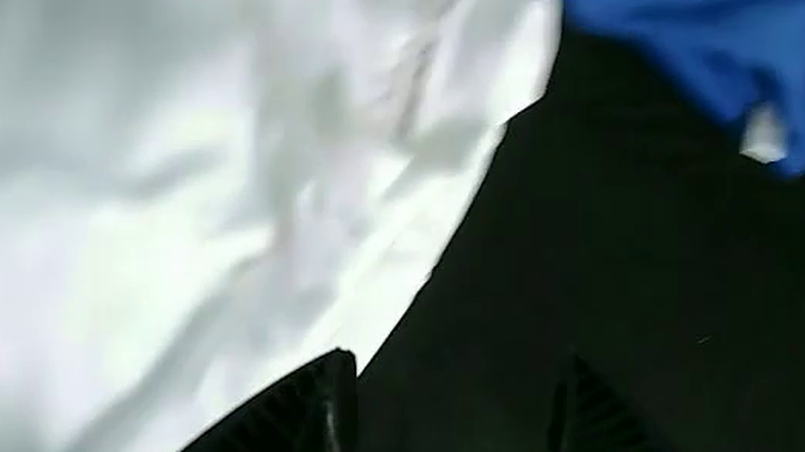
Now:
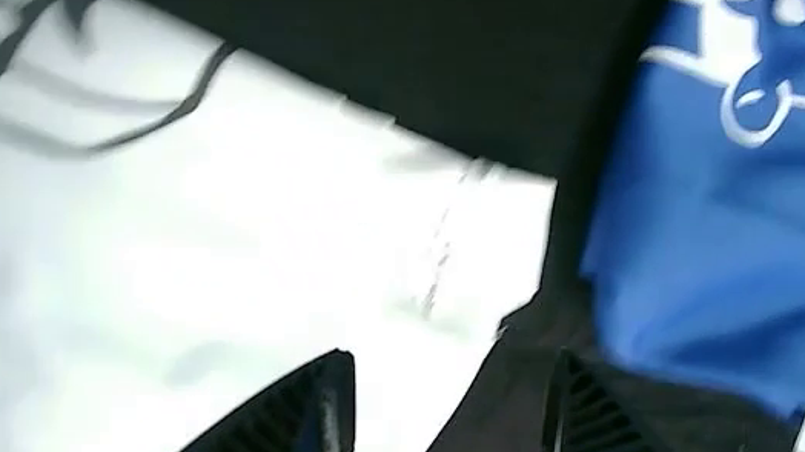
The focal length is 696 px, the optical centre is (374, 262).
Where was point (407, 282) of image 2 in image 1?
out of view
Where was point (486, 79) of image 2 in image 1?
out of view
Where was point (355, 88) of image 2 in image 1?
out of view
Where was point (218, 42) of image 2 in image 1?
out of view
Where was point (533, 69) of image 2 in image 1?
out of view
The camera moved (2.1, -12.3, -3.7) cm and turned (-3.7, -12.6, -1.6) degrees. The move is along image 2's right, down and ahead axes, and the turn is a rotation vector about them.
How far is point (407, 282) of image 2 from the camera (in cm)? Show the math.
In image 1: out of view, so can't triangulate
Estimated depth ≈ 25.5 cm
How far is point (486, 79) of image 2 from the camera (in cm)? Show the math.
In image 1: out of view, so can't triangulate
Estimated depth ≈ 24.4 cm
